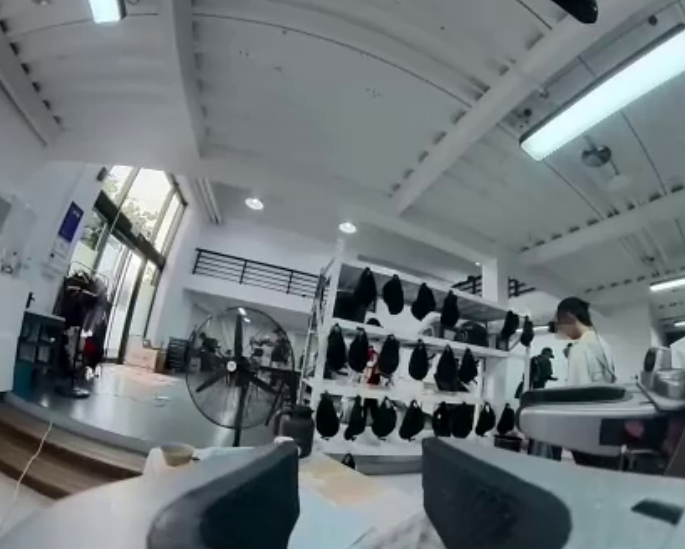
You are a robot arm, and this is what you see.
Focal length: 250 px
distance camera point column 561, row 394
I need it in m. Just the number.
0.15
distance camera point column 208, row 333
I need it in m. Just the number.
1.60
distance camera point column 518, row 124
I need it in m. Just the number.
1.53
distance camera point column 262, row 277
I need it in m. Just the number.
7.57
